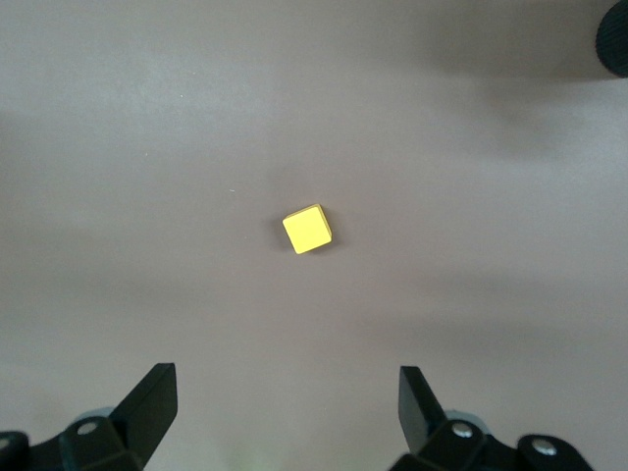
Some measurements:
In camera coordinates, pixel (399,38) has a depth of 48.7 cm.
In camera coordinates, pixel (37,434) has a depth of 63.2 cm.
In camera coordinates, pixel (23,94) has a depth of 52.7 cm.
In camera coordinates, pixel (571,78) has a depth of 48.5 cm.
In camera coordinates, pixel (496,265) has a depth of 53.5 cm.
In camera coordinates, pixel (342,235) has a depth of 54.0 cm.
